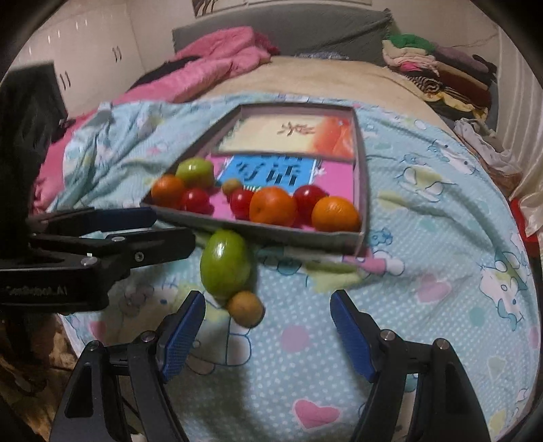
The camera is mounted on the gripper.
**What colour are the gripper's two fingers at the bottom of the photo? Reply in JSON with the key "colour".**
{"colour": "black"}

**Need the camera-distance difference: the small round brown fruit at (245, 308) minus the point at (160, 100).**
Approximately -0.290 meters.

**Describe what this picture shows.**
A black gripper reaches over a bed with a floral cover, where a green fruit and a small brown one lie in front of a dark-rimmed tray holding more fruit, with folded clothes and a pink cloth further back.

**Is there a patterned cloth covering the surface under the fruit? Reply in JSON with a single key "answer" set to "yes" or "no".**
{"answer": "yes"}

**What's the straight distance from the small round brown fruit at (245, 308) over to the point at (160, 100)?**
Around 0.613 meters, point to point.

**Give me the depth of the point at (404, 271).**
The camera is 0.137 meters from the point at (404, 271).

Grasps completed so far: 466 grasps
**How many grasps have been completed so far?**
So far, 466 grasps have been completed.

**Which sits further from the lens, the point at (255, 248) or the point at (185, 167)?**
The point at (185, 167) is the farther one.

